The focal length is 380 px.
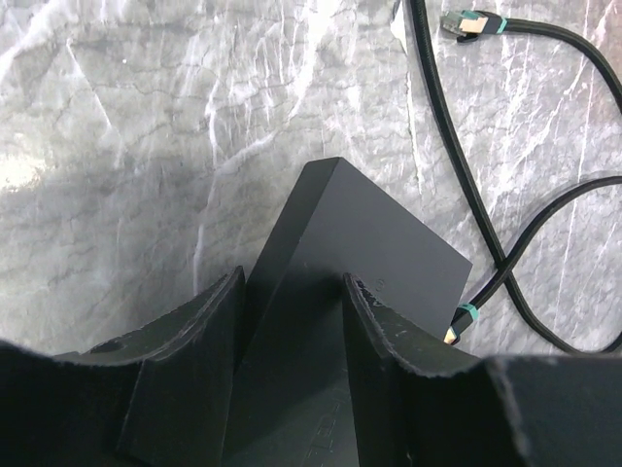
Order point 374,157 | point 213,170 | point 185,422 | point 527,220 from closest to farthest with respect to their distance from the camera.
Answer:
point 185,422, point 213,170, point 374,157, point 527,220

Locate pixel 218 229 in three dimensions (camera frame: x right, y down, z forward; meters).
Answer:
(-0.036, -0.003, 0.148)

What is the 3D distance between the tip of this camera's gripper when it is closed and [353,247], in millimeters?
27

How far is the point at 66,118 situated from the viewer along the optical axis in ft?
0.393

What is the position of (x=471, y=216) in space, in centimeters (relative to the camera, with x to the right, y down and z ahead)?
(10.0, -1.2, 23.3)

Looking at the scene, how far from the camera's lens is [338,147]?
0.176m

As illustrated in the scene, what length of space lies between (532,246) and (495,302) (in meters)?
0.055

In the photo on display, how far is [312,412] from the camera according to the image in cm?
15.2

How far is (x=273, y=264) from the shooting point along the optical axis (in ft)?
0.481

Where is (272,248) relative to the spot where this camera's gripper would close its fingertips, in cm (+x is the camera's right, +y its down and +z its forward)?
(-0.9, -1.3, 0.3)

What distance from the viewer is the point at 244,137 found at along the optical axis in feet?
0.497

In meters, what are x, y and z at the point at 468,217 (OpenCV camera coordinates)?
(0.097, -0.011, 0.231)

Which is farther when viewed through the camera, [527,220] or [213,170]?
[527,220]

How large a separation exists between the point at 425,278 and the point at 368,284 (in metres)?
0.033

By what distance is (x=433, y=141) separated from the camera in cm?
21.0

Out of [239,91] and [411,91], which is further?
[411,91]

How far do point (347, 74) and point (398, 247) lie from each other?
0.273 feet

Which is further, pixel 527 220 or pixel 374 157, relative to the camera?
pixel 527 220

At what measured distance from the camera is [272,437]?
143mm

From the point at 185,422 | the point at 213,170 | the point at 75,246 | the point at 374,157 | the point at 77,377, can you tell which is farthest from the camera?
the point at 374,157

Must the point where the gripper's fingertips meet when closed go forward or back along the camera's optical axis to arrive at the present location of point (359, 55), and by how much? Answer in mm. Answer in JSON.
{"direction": "forward", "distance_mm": 30}

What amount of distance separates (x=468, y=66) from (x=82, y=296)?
0.228 meters

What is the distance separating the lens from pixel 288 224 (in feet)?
0.503

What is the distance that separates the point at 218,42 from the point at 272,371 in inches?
4.93

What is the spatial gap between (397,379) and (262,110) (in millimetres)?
124

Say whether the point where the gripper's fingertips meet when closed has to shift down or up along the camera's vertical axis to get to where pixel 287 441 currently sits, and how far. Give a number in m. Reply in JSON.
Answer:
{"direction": "down", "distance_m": 0.062}

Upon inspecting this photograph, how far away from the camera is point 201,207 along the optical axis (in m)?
0.144
